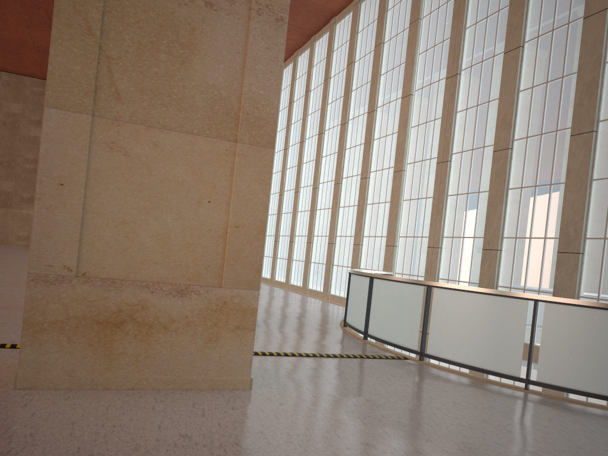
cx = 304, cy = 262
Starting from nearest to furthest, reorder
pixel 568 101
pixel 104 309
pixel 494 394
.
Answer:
pixel 104 309, pixel 494 394, pixel 568 101

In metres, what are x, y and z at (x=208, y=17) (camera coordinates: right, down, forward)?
(-1.32, -3.36, 7.22)

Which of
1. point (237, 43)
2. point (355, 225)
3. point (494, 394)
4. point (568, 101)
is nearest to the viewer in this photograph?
point (237, 43)

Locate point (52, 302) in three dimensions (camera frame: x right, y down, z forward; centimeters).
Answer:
(-318, 51, 664)

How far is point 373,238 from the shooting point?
26352 millimetres

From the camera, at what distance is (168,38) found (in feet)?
23.1

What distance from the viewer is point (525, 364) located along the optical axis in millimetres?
16651

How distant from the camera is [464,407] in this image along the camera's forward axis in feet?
26.0

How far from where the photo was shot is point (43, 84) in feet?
178

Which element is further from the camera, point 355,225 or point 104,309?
point 355,225

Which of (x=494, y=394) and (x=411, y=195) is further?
(x=411, y=195)

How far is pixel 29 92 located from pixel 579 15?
53492 mm

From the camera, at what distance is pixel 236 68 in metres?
7.40

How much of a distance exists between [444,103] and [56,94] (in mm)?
18120

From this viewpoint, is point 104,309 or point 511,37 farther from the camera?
point 511,37

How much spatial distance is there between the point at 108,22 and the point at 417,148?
60.7 feet

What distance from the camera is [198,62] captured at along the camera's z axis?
23.6 feet

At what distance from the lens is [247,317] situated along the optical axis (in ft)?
25.0

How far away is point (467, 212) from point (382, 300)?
8619 mm

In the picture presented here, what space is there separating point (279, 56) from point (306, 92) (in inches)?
1199

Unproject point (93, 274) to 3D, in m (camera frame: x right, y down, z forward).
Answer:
(-2.74, 0.16, 6.83)

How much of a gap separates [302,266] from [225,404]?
27979 mm

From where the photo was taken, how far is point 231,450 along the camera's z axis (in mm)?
5265
